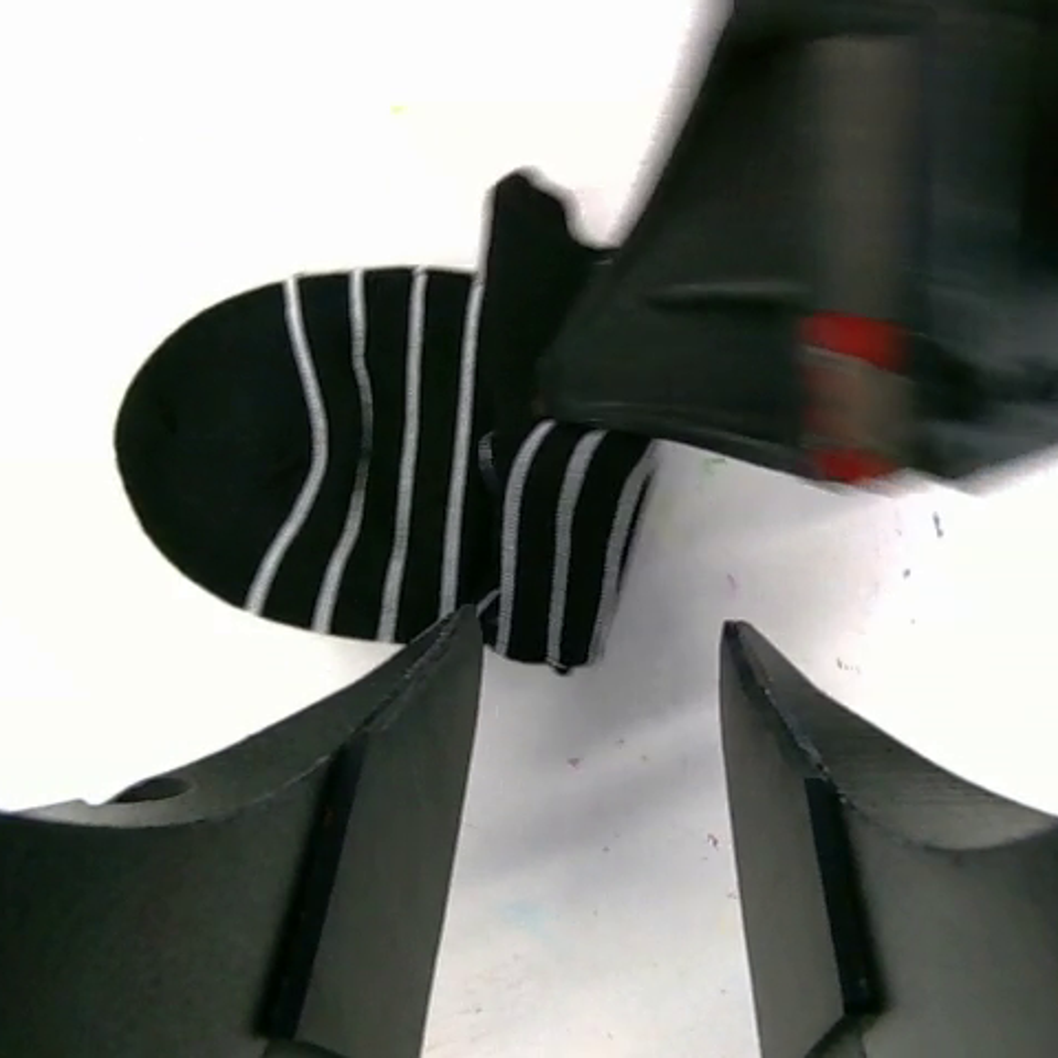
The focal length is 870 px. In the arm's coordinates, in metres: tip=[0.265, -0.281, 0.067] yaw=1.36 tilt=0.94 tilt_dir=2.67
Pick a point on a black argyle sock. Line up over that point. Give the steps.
Black argyle sock: pixel (340, 457)
Where the gripper would land: (536, 615)
Error right in the picture ≈ -0.042 m
Error up in the picture ≈ 0.034 m
Picture right, in the arm's axes = (cos(yaw), sin(yaw)) = (cos(1.36), sin(1.36)) = (0.209, 0.978)
Picture up, in the arm's axes = (-sin(yaw), cos(yaw)) = (-0.978, 0.209)
Move = error right × picture right + error up × picture up = -0.042 × (0.209, 0.978) + 0.034 × (-0.978, 0.209) = (-0.042, -0.034) m
New position = tip + move = (0.265, -0.281) + (-0.042, -0.034) = (0.223, -0.315) m
Length of the move = √((-0.042)² + (-0.034)²) = 0.054 m
Lined up to begin with (within 0.02 m)? 0.054 ≥ 0.02, so no
